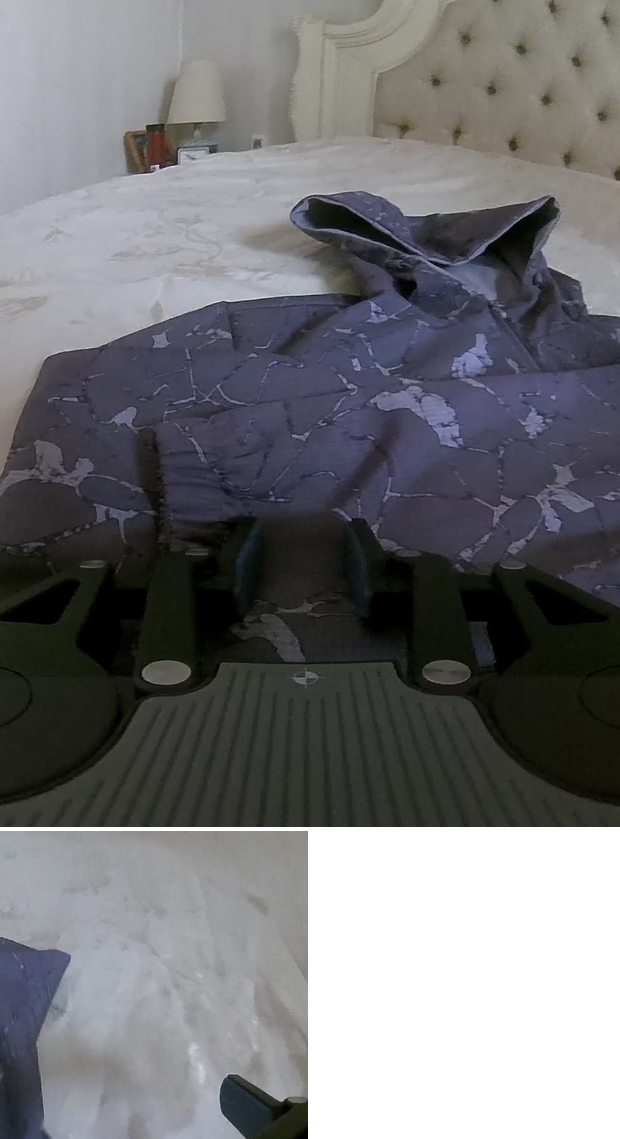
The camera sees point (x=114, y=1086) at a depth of 18.6 centimeters.
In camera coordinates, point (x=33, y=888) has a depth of 32.9 centimeters.
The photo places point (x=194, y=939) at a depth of 27.3 centimeters.
